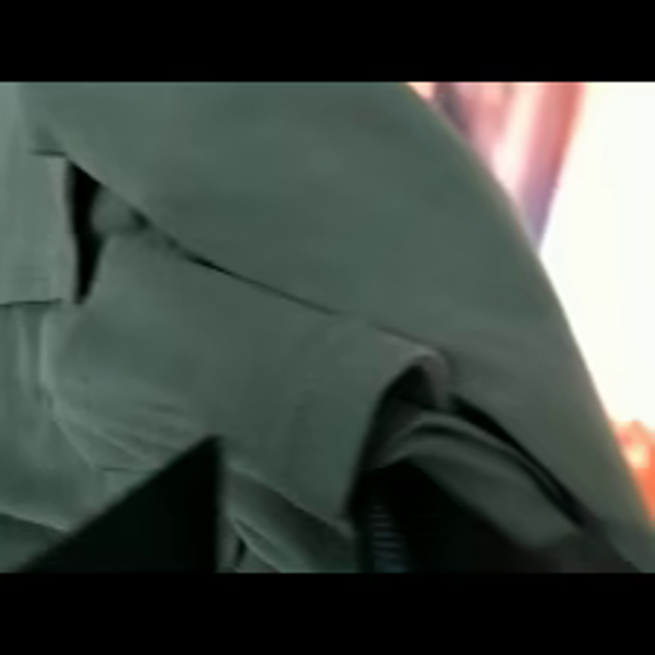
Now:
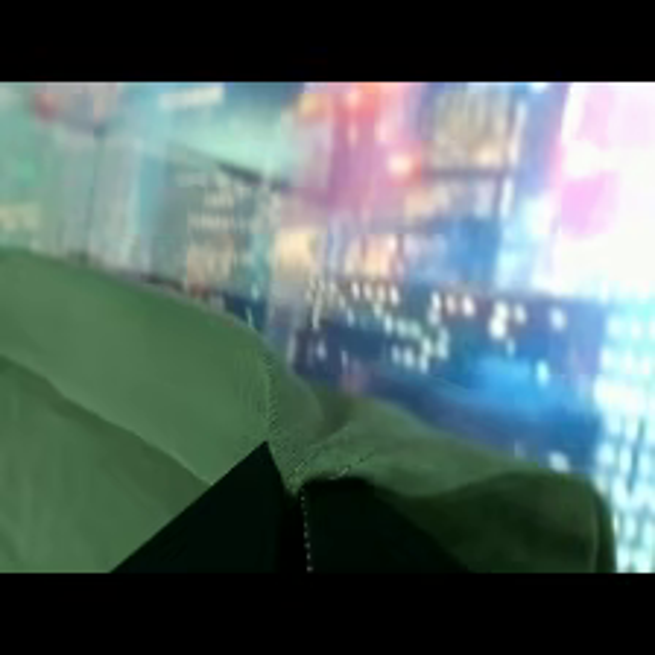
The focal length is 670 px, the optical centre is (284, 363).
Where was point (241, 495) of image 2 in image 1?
on the gripper
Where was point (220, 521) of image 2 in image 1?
on the gripper
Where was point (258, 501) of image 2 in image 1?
on the gripper
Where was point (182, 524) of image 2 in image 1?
on the gripper
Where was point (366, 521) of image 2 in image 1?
on the gripper
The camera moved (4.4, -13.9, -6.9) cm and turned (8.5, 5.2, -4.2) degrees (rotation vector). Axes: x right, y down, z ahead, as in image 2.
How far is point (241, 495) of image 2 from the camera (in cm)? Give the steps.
Same point in image 1: it moves with the camera, so can't triangulate
Depth ~ 15.1 cm
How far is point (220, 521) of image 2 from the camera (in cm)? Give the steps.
Same point in image 1: it moves with the camera, so can't triangulate
Depth ~ 13.7 cm
